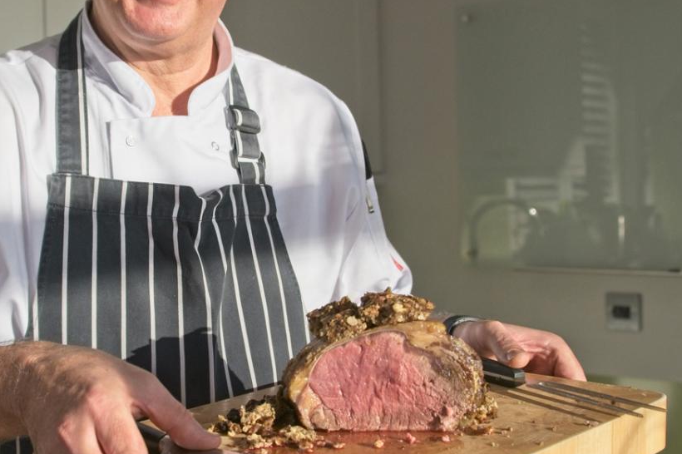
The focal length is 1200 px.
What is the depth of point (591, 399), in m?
1.371
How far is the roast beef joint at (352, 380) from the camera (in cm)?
130.5
